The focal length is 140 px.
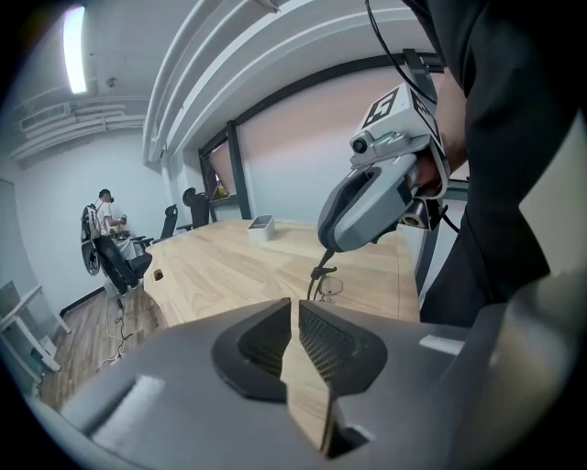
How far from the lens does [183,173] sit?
1701mm

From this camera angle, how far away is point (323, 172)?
1012 millimetres

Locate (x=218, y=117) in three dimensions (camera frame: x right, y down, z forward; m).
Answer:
(-0.767, -1.200, 1.101)

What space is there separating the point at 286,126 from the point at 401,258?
4.162 feet

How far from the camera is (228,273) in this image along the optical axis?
37.4 centimetres

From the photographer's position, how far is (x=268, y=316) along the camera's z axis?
7.9 cm

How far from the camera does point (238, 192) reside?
149.5 cm

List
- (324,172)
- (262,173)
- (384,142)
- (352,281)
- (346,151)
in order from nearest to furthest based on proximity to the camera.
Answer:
(384,142), (352,281), (346,151), (324,172), (262,173)

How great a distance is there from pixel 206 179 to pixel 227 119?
1045 millimetres

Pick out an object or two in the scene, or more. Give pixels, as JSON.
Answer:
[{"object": "glasses", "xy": [329, 286]}]

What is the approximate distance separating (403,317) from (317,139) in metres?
1.149

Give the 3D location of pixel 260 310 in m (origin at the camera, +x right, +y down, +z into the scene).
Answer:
(-0.021, 0.053, 0.085)

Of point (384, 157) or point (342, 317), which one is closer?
point (342, 317)

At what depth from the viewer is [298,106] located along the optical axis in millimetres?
905

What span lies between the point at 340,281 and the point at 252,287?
203 mm

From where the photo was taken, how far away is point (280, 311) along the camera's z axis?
9.2 centimetres

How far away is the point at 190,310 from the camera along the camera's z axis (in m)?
0.240

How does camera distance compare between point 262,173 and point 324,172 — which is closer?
point 324,172
